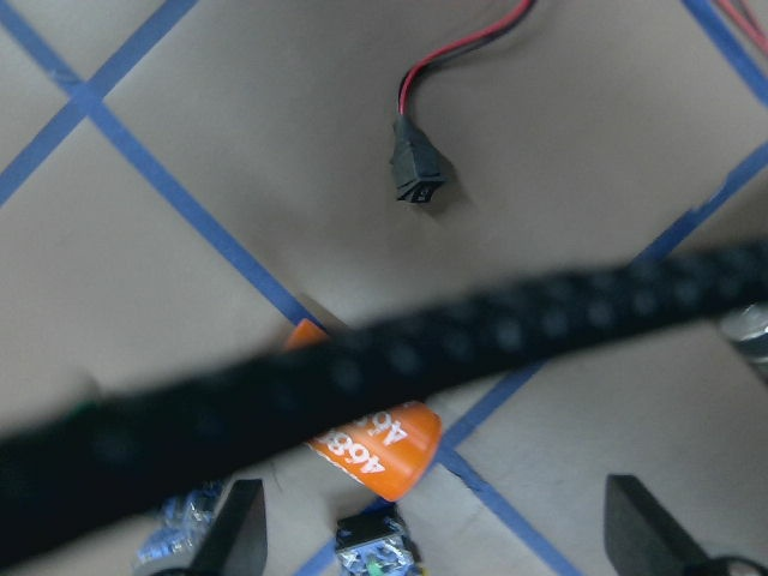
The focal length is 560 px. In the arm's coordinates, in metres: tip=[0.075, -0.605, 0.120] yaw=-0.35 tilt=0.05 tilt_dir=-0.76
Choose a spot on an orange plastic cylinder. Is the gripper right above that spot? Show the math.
Orange plastic cylinder: pixel (388, 447)
Going straight down, the gripper lands at: (403, 371)
Error right in the image ≈ -0.009 m
Error up in the image ≈ -0.024 m
Image right, in the arm's axes = (cos(yaw), sin(yaw)) = (cos(-0.35), sin(-0.35)) = (0.939, -0.343)
Image up, in the arm's axes = (-sin(yaw), cos(yaw)) = (0.343, 0.939)
Move = error right · image right + error up · image up = -0.009 · (0.939, -0.343) + (-0.024) · (0.343, 0.939) = (-0.017, -0.019) m
Goal = tip + move = (0.075, -0.605) + (-0.017, -0.019) = (0.058, -0.624) m
Length of the move = √((-0.017)² + (-0.019)²) = 0.025 m
Lined up (within 0.02 m)? 0.025 ≥ 0.02, so no
